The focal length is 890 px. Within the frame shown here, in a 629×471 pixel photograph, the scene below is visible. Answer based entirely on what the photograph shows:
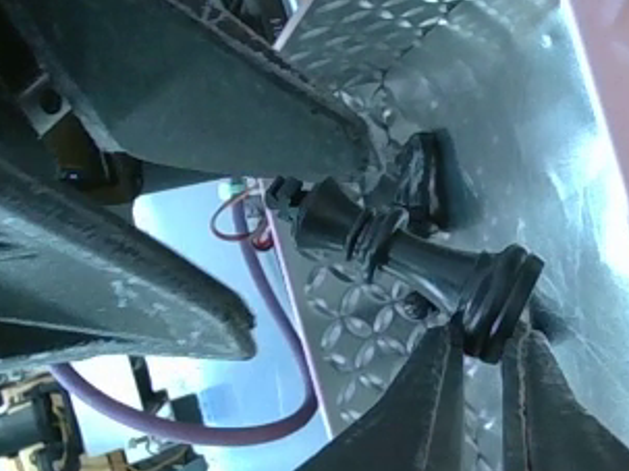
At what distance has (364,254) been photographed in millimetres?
140

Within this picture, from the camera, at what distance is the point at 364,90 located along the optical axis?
282mm

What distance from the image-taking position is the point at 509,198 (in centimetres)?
23.1

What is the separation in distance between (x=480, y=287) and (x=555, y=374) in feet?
0.086

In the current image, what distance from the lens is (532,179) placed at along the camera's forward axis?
21.7 cm

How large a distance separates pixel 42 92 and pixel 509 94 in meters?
0.106

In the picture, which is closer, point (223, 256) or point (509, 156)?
point (509, 156)

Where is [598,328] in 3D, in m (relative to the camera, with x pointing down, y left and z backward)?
(0.022, -0.068, -0.205)

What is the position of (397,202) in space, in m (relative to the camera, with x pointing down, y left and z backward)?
(-0.010, -0.025, -0.261)

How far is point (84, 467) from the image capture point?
42.42 inches

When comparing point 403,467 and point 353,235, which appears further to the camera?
point 353,235

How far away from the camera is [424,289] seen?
0.139 metres

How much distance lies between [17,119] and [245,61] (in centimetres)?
5.7

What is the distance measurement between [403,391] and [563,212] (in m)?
0.114

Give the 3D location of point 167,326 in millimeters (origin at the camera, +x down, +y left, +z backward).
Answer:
(14, 22, -146)

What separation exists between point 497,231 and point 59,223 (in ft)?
0.436

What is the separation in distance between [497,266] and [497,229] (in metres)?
0.108

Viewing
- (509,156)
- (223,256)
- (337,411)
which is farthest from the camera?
(223,256)

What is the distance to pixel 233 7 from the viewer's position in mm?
389

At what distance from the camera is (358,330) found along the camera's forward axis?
0.907ft

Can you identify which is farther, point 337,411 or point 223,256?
point 223,256

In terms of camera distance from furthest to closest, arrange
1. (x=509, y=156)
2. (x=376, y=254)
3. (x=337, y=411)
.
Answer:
(x=337, y=411) > (x=509, y=156) > (x=376, y=254)

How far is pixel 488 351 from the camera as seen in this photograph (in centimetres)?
13.2
